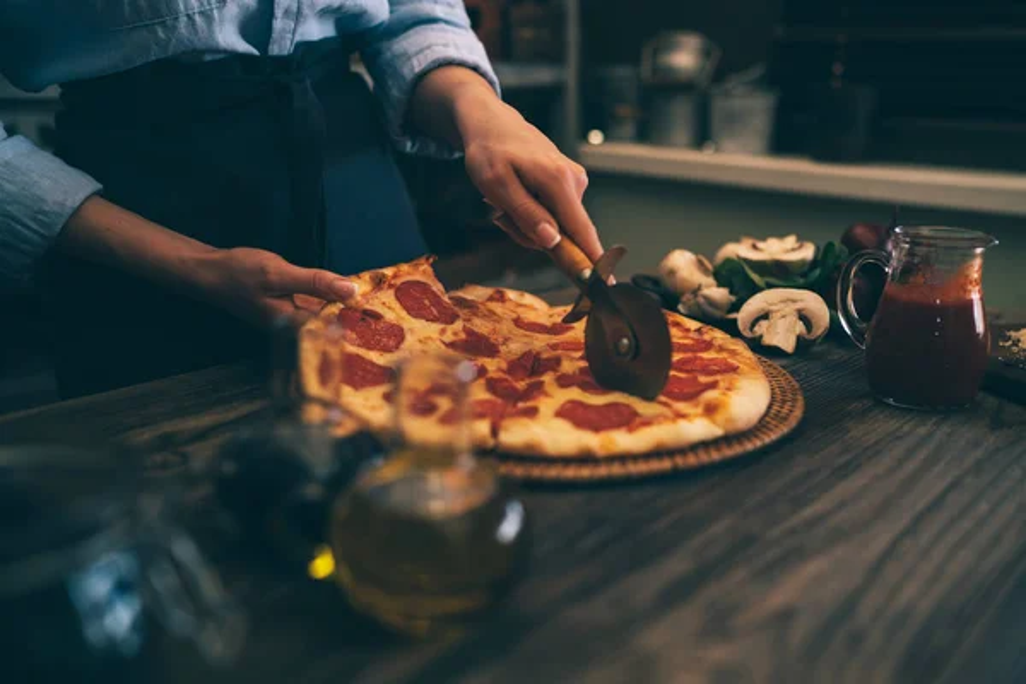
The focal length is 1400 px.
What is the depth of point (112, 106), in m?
0.992
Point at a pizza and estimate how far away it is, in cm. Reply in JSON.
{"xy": [518, 370], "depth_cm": 89.8}
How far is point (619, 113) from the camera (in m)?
2.151
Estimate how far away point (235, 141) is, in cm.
102.3
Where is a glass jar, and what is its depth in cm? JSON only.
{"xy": [428, 513], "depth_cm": 61.9}
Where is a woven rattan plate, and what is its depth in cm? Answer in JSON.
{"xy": [678, 460], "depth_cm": 77.8}
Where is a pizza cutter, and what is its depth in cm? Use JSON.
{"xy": [616, 324], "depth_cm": 84.6}
